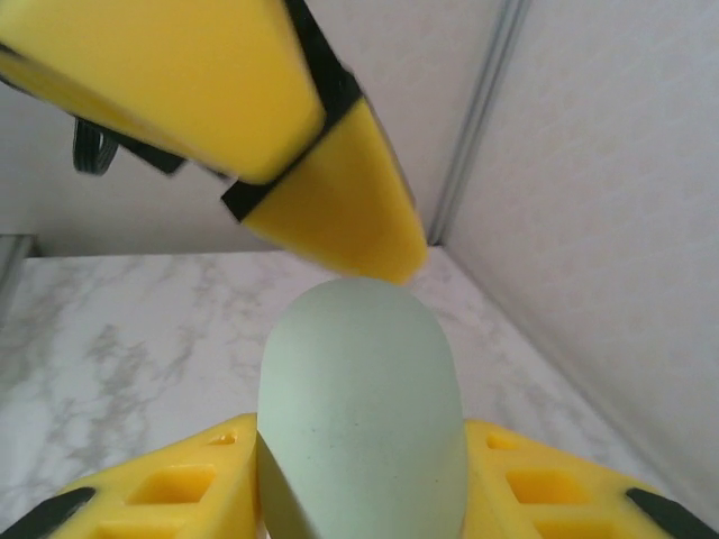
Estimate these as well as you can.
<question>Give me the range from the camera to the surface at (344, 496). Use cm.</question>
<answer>~7.9 centimeters</answer>
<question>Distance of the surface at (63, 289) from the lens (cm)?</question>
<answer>~59.1 centimeters</answer>
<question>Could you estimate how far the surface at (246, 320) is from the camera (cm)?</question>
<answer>~61.2 centimeters</answer>
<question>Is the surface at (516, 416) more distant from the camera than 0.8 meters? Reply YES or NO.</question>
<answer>NO</answer>
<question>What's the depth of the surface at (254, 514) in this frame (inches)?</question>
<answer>~2.8 inches</answer>
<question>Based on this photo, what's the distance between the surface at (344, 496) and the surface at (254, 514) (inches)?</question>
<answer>~0.7 inches</answer>
